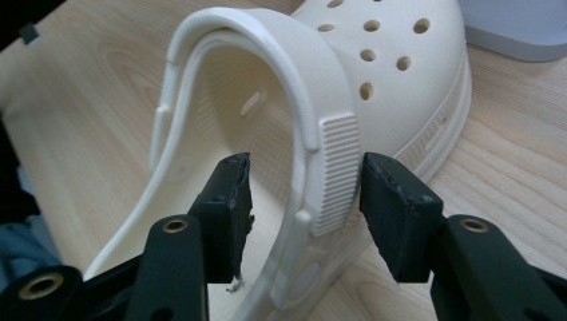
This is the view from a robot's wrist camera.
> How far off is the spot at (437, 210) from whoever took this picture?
Approx. 6.7 centimetres.
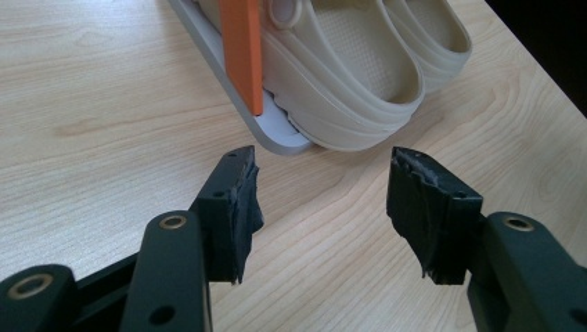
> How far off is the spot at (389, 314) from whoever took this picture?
Approx. 18.7 centimetres.
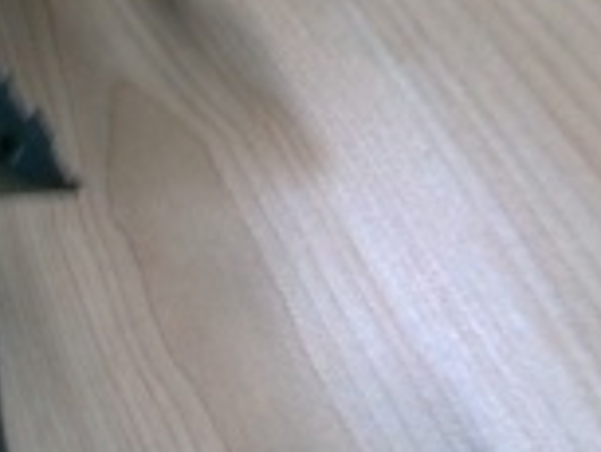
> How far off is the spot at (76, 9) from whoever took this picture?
Approx. 19.2 centimetres.
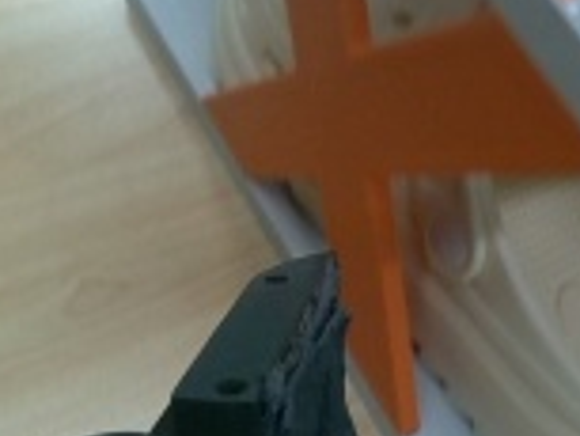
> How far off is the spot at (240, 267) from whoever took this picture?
Approx. 29.7 centimetres.
